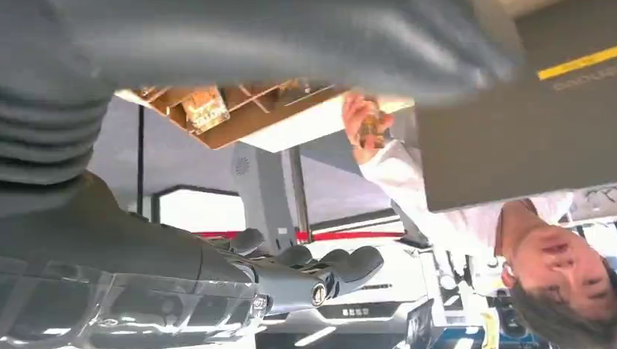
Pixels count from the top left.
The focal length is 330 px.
Find the depth of the box near [241, 127].
(a) 551 millimetres
(b) 125 millimetres
(c) 336 millimetres
(d) 205 millimetres
(c)
Find the depth of the point at [587, 132].
(a) 199 millimetres
(b) 329 millimetres
(c) 901 millimetres
(d) 544 millimetres
(b)
Find the depth of the card near [204, 106].
(a) 502 millimetres
(b) 320 millimetres
(c) 204 millimetres
(b)
Find the depth of the point at [607, 40].
(a) 354 millimetres
(b) 696 millimetres
(a)
Find the depth of the point at [196, 130].
(a) 517 millimetres
(b) 336 millimetres
(b)
